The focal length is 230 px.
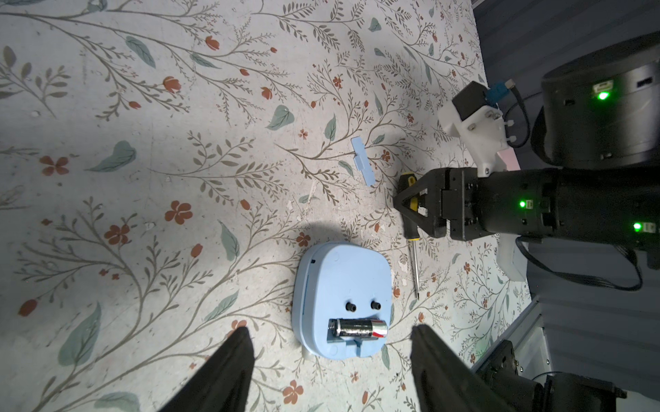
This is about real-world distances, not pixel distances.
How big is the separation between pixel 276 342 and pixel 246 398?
0.11 m

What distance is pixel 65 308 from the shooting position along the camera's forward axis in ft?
0.43

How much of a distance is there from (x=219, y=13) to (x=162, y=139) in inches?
4.82

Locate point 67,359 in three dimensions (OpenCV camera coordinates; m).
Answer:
(-0.148, 0.081, 0.129)

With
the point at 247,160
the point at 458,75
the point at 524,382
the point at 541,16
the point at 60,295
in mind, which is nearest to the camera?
the point at 60,295

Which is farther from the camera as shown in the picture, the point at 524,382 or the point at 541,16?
the point at 541,16

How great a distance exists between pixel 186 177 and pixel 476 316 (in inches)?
17.60

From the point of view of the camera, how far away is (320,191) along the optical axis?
24.1 centimetres

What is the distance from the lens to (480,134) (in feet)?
0.77

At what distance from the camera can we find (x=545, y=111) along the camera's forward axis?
16.5cm

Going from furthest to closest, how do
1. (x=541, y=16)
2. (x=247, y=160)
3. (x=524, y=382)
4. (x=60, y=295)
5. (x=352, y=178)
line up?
(x=541, y=16) > (x=524, y=382) > (x=352, y=178) > (x=247, y=160) > (x=60, y=295)

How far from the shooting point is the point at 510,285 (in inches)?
18.48

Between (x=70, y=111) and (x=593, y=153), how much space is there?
33.7 centimetres

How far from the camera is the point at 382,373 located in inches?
10.04

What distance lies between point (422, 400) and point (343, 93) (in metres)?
0.27

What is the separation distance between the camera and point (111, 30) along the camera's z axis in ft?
0.53

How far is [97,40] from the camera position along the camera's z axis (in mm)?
156

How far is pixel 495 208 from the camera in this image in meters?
0.21

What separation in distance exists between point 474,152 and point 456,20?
0.43 meters

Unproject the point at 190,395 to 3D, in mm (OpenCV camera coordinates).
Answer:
(-37, 47, 61)

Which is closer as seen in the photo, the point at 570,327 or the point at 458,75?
the point at 458,75

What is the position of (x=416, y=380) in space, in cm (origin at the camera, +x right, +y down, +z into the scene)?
(3.4, 6.5, 9.2)

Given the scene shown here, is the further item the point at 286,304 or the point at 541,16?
the point at 541,16
